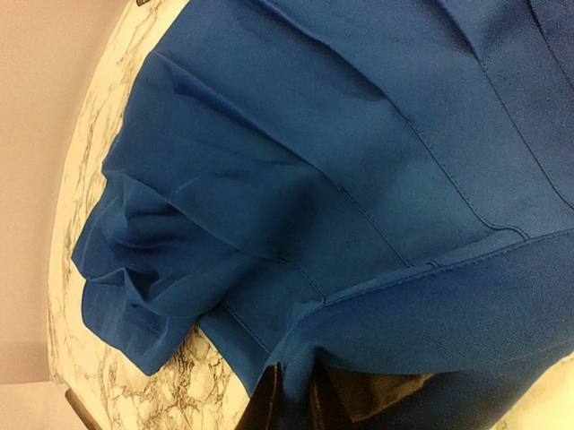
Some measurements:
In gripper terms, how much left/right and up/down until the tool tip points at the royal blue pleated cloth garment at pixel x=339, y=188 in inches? Translate 0.9 inches to the right and 1.5 inches up.
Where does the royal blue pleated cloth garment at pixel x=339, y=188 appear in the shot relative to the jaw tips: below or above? In the shot, the royal blue pleated cloth garment at pixel x=339, y=188 is above the jaw tips.
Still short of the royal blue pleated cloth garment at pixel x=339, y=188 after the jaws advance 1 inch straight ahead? Yes.
